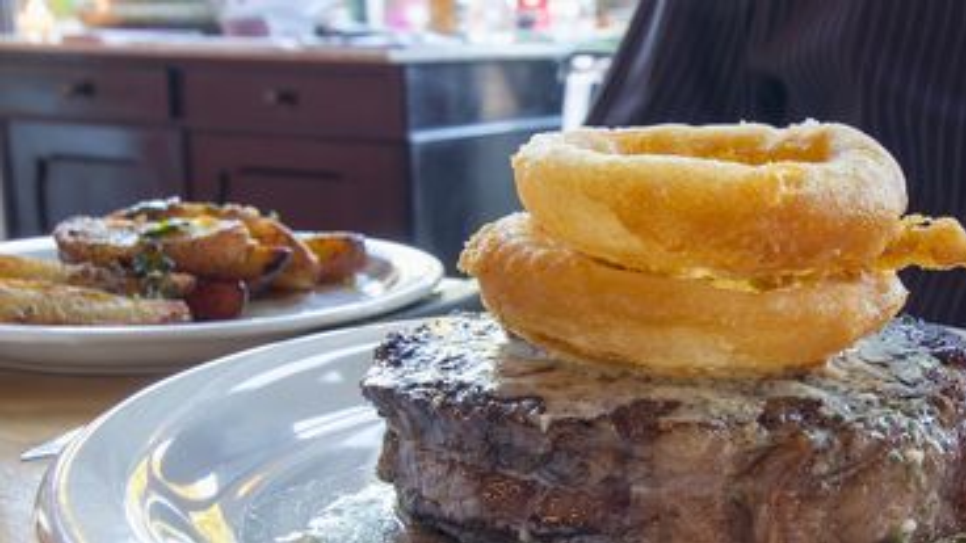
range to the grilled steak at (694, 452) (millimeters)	407
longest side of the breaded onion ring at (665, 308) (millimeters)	86
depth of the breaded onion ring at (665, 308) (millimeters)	419
